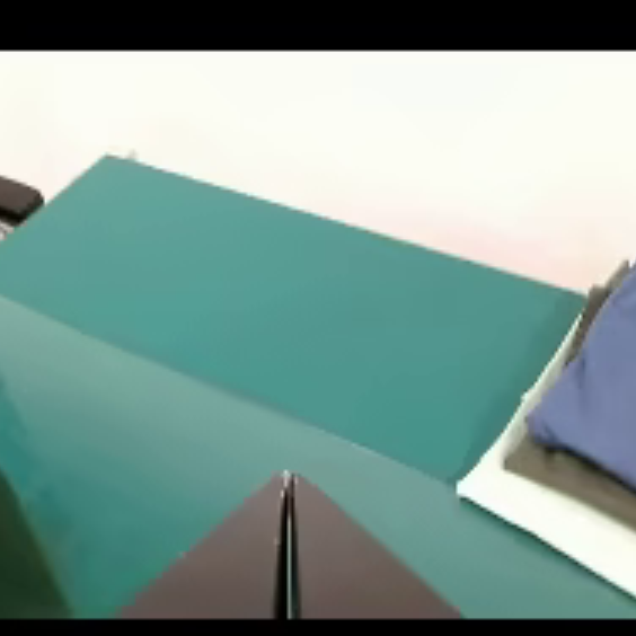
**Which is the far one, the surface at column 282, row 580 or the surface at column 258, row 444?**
surface at column 258, row 444

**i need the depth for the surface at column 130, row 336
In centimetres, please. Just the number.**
89

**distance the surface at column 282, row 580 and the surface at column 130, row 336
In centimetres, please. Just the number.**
78

